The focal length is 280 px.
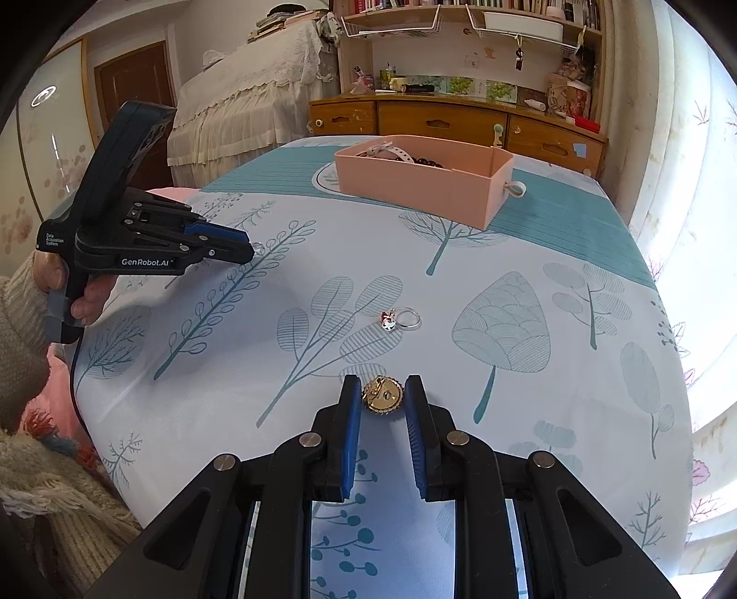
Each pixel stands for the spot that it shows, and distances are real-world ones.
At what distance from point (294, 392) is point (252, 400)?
0.023 metres

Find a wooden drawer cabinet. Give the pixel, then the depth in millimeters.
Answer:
(452,122), 790 millimeters

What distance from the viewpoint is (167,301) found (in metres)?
0.192

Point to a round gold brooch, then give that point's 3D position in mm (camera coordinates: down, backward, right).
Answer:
(382,395), at (36, -126, 1)

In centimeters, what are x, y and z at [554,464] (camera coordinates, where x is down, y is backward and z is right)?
(3.8, -5.6, 4.5)

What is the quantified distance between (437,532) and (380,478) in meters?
0.034

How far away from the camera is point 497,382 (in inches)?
5.17

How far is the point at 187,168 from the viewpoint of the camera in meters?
1.510

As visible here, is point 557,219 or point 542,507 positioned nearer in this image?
point 542,507

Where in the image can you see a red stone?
[385,315]

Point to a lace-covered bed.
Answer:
[240, 110]

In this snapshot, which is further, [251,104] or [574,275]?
[251,104]

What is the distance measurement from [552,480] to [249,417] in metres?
0.130

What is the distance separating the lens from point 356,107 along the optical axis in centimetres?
89.4

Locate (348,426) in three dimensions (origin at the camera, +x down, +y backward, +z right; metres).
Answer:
(0.032, -0.078, -0.009)

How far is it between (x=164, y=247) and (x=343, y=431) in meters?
0.158

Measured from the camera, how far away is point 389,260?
7.97 inches

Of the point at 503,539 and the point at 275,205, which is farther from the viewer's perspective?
the point at 275,205

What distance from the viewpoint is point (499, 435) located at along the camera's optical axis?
0.112 meters

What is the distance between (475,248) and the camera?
0.210 meters

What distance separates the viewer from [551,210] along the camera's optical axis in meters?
0.261
